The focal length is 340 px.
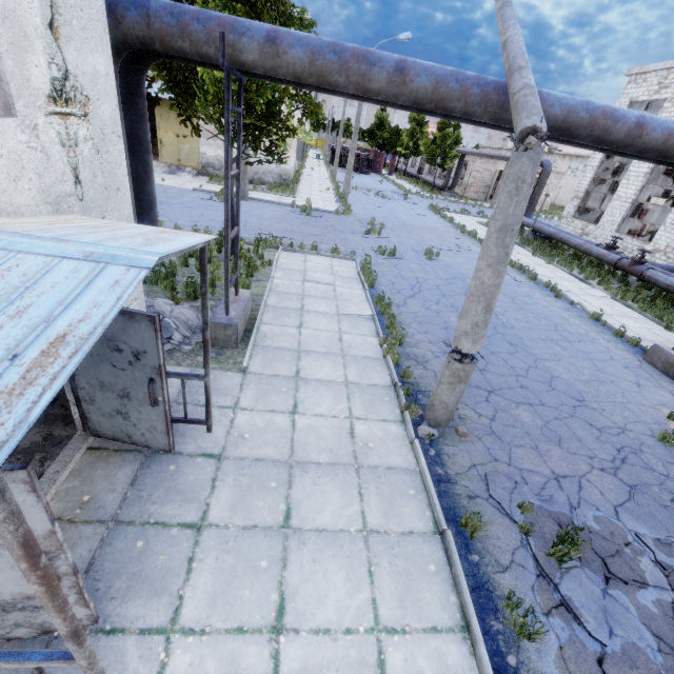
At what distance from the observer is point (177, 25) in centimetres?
456

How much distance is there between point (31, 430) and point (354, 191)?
104ft

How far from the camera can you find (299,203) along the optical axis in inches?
870

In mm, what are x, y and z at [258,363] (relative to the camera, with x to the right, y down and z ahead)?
(-1602, 548, 6883)

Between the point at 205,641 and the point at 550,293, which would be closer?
the point at 205,641

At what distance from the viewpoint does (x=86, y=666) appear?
220 centimetres

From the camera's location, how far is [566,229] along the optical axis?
27156 millimetres

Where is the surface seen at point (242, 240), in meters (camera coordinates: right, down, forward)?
(-3.51, -3.59, 12.55)

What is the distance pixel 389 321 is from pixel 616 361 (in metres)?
6.89

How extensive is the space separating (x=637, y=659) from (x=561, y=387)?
5476 mm

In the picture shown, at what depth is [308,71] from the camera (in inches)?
194

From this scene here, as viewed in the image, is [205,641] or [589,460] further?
[589,460]

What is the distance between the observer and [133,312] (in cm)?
359

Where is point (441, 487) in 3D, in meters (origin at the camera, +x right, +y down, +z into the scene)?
(1.58, 2.26, 5.07)

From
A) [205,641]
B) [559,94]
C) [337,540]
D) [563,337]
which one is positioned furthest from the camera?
[563,337]

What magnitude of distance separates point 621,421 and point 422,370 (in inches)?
172

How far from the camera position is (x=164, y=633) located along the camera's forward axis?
3.16 meters

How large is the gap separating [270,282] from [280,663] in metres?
8.53

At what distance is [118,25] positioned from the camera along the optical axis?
14.9 ft

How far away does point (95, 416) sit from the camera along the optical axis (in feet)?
14.7

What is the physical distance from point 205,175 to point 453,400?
26.0 m

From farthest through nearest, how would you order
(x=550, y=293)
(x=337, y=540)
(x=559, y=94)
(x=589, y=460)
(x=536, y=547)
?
(x=550, y=293), (x=589, y=460), (x=559, y=94), (x=536, y=547), (x=337, y=540)

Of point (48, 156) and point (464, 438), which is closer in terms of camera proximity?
point (48, 156)
